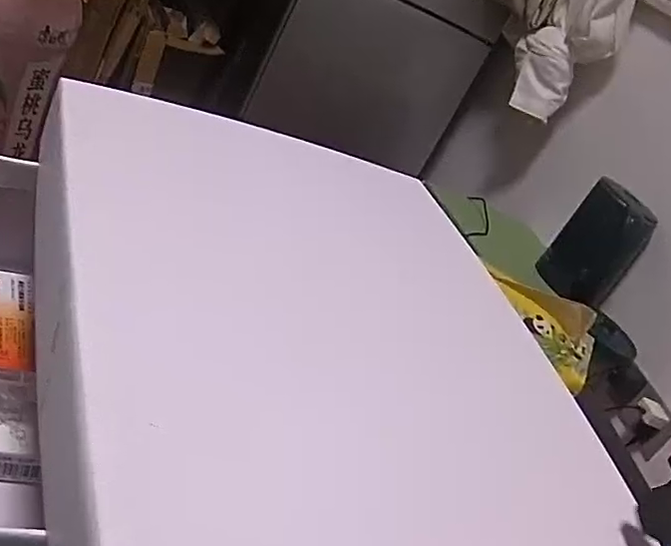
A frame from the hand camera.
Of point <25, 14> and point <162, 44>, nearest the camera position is point <25, 14>.
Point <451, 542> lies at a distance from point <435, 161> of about 1.89 m.
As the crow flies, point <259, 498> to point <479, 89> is 1.84 m.
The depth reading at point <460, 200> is 1.50 m.
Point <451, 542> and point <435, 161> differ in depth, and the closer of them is point <451, 542>.
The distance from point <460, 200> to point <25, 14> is 1.21 m.
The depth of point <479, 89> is 1.88 m.
